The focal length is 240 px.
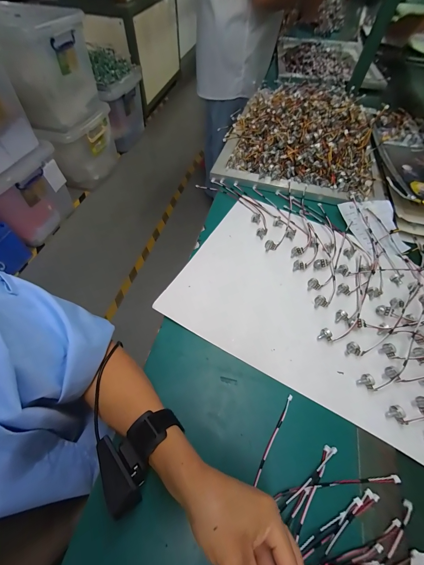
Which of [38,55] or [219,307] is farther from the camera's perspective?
[38,55]

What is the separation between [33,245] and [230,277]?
1.38 meters

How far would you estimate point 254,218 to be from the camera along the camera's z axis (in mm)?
523

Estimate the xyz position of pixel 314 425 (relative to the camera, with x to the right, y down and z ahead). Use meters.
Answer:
(0.136, 0.189, 0.316)

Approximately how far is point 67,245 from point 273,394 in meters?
1.55

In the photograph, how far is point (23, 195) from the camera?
3.858 feet

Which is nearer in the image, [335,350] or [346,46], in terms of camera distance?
[335,350]

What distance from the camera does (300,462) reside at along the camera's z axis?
29.3 cm

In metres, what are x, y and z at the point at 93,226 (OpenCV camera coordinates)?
(-0.770, -0.364, 1.545)

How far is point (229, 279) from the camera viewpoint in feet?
1.48

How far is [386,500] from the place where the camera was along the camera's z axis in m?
0.28

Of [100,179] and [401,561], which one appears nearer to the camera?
[401,561]

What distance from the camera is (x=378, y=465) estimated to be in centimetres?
29.6

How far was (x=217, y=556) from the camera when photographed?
188 mm

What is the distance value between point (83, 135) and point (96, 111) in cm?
17.4

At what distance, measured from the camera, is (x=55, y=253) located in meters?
1.45

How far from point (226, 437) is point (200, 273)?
0.26m

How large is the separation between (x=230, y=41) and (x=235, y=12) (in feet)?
0.26

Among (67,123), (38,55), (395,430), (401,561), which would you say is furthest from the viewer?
(67,123)

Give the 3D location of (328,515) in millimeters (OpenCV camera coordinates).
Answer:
(131, 261, 267)

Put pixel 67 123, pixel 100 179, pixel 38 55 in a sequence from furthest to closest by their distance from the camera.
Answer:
pixel 100 179
pixel 67 123
pixel 38 55

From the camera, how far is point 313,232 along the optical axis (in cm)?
49.0

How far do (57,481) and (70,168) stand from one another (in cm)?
167.7
